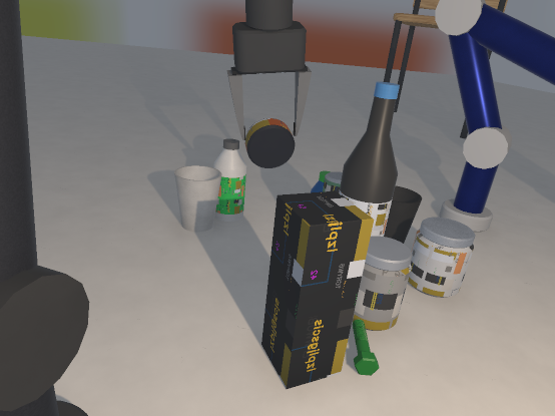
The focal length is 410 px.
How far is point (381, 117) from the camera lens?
531mm

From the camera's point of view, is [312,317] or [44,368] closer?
[44,368]

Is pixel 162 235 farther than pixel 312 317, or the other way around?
pixel 162 235

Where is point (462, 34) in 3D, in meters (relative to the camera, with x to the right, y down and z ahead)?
(0.355, -0.333, 0.789)

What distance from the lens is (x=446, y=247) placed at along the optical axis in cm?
59.3

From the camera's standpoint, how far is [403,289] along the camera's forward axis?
51.8 centimetres

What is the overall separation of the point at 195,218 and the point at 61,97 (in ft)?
4.197

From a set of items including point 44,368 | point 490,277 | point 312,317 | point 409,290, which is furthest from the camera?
point 490,277

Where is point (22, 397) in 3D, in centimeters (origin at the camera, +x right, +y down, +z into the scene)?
(-15.3, 11.4, 24.8)

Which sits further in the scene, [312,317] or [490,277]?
[490,277]

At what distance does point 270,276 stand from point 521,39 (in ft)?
2.064

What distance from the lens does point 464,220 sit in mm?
861

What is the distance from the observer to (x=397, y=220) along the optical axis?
2.319 ft

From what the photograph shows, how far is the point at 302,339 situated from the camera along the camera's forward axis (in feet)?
1.359

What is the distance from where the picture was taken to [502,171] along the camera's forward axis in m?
1.342

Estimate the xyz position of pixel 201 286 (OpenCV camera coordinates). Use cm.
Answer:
(-11.0, 11.4, 59.7)

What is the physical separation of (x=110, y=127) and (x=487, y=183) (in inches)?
43.81

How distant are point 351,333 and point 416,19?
1.588 m

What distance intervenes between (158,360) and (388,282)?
0.284 metres

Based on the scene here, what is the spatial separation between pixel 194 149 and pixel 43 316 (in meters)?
0.998

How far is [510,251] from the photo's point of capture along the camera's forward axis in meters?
0.802

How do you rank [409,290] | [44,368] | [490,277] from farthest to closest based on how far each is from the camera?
[490,277] > [409,290] > [44,368]

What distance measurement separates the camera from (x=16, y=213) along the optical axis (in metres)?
0.235
